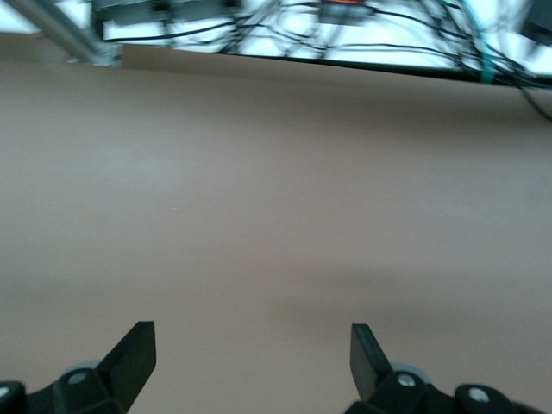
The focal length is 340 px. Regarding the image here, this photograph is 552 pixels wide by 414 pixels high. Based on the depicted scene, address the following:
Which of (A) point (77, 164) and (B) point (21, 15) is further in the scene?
(A) point (77, 164)

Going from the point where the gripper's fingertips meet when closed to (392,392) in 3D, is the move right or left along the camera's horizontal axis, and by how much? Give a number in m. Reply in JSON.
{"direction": "right", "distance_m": 0.045}

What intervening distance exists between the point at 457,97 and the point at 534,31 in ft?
0.48

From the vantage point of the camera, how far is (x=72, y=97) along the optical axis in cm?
59.0

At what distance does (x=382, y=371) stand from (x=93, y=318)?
61.9 cm

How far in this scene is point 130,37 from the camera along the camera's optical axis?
23.32 inches

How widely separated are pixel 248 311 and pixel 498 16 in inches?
27.75

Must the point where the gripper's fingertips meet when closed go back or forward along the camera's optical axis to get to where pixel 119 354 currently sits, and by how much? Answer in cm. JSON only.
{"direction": "back", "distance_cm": 4.4}

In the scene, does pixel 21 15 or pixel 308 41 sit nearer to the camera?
pixel 21 15

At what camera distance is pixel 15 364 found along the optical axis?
588 millimetres

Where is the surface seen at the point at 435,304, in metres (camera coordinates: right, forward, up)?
(0.286, 0.604, -0.174)

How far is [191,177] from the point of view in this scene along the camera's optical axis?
595 millimetres

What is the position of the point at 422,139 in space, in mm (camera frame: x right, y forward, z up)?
(262, 605, 126)

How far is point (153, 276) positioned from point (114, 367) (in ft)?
1.69

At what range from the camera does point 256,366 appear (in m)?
0.60

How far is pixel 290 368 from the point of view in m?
0.60

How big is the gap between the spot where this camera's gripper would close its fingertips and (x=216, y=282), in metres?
0.45

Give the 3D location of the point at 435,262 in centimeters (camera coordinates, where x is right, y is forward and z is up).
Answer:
(28.6, 60.4, -9.9)

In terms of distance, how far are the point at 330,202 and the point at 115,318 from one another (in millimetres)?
439

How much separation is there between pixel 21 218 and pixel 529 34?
938 millimetres

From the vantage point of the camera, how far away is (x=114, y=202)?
1.944 ft

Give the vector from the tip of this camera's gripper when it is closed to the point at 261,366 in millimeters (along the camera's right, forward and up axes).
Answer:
(-19, 432, -223)

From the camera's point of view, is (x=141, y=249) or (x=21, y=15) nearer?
(x=21, y=15)

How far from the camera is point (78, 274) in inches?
23.26

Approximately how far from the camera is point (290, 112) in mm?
600
